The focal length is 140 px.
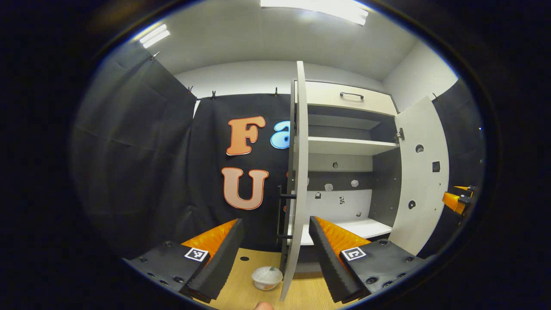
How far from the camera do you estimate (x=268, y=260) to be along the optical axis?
1.786 feet

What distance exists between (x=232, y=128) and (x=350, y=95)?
2.215 feet

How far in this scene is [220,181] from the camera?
0.77 m

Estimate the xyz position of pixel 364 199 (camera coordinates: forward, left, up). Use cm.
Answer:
(56.9, -46.1, -24.8)

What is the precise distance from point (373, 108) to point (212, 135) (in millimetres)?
906

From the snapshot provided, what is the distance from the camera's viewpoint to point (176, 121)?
0.79m

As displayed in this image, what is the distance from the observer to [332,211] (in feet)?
1.90

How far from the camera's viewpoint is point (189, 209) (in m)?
0.73

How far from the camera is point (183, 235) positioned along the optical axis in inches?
25.44

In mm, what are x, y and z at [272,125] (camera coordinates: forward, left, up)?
(808, 15, 216)

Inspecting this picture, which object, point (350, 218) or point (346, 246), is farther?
point (350, 218)

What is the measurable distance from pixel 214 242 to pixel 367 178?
729mm

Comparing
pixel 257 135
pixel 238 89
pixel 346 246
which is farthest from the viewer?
pixel 238 89

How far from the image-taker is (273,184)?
757 millimetres

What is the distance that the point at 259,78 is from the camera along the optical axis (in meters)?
1.17

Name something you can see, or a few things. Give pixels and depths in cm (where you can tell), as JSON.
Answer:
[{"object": "handle", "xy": [351, 95], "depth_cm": 44.7}, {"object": "small white bowl", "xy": [267, 277]}, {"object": "shoe cabinet", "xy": [345, 147]}]

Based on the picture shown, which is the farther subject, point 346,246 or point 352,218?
point 352,218

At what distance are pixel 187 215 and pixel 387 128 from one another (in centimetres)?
130.4
